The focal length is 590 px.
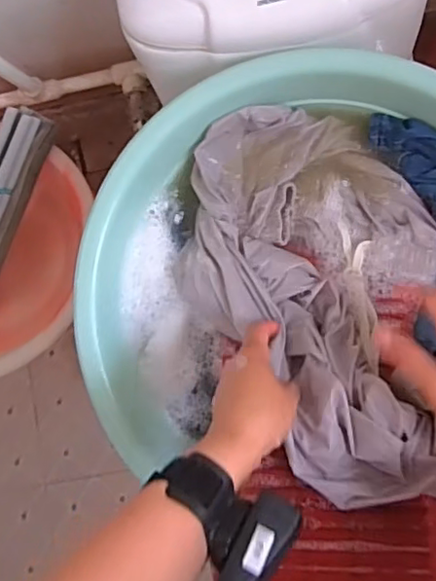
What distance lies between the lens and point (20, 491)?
1.259 m

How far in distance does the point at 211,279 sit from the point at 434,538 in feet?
0.950

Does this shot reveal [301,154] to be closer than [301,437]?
No

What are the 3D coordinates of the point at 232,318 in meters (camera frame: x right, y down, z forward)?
(0.014, 0.023, 0.573)

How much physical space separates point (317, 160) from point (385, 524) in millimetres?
348

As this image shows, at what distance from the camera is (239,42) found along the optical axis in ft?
1.863

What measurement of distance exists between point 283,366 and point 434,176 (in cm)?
25.3

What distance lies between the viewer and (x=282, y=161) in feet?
2.104

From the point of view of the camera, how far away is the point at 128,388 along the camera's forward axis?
2.080 feet

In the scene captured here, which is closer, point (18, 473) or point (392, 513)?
point (392, 513)

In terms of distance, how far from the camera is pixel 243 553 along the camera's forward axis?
16.14 inches

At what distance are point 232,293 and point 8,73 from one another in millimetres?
571

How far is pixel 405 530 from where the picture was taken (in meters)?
0.537

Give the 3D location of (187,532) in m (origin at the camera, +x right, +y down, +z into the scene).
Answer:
(-0.018, 0.146, 0.403)

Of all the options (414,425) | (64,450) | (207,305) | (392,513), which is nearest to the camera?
(414,425)

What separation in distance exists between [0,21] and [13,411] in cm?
76.6

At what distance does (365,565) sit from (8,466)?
2.979 ft

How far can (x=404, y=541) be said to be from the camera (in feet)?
1.758

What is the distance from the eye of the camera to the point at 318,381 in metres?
0.529

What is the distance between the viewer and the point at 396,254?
2.001 ft

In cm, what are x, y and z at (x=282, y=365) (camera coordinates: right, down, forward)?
(5.9, 6.4, 55.8)

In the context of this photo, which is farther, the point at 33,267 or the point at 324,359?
the point at 33,267

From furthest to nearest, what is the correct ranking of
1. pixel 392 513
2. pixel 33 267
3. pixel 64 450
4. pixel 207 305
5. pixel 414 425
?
pixel 64 450, pixel 33 267, pixel 207 305, pixel 392 513, pixel 414 425
